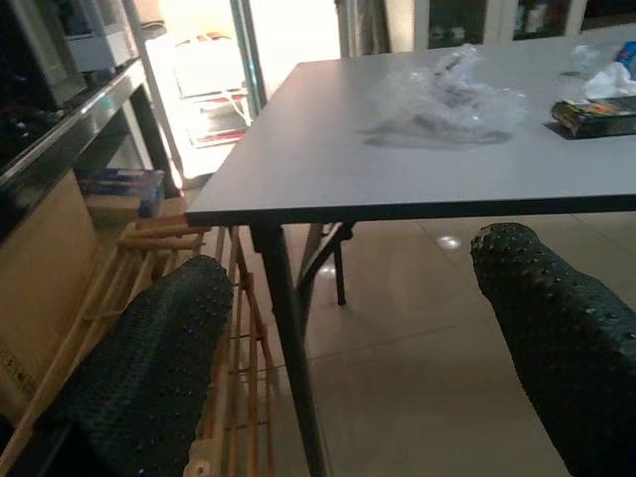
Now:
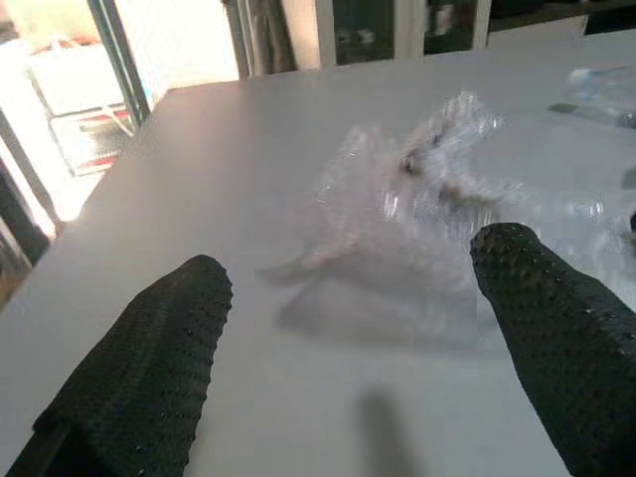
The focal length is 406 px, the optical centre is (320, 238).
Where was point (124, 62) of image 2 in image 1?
[252, 52]
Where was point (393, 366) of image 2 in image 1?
[415, 155]
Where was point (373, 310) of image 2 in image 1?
[410, 140]
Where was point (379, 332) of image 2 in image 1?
[411, 146]
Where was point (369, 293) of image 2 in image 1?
[410, 135]
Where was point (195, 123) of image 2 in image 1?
[315, 80]
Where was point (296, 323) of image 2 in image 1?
[371, 144]
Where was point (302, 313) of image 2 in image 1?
[375, 142]
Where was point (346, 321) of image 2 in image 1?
[396, 144]
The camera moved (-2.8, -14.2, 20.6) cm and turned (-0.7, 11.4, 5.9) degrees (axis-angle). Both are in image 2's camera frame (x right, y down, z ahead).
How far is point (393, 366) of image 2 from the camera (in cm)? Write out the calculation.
In image 1: (415, 155)
Lens distortion: small
Corrected for the turn = (415, 155) rotated by (0.7, -11.4, -5.9) degrees = (324, 147)
Shift in y = 147 - 366 = -219 px
Pixels from centre = 147 - 238 = -91 px
Depth = (focal length * move down - pixels from centre * move ahead) / shift = (406 * (-14.2) - (-91) * 20.6) / (-219) = (-5765.2 - (-1874.6)) / (-219) = -3890.6 / (-219) = 17.8 cm
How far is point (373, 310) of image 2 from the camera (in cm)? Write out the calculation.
In image 1: (410, 140)
Lens distortion: small
Corrected for the turn = (410, 140) rotated by (0.7, -11.4, -5.9) degrees = (318, 132)
Shift in y = 132 - 310 = -178 px
Pixels from centre = 132 - 238 = -106 px
Depth = (focal length * move down - pixels from centre * move ahead) / shift = (406 * (-14.2) - (-106) * 20.6) / (-178) = (-5765.2 - (-2183.6)) / (-178) = -3581.6 / (-178) = 20.1 cm
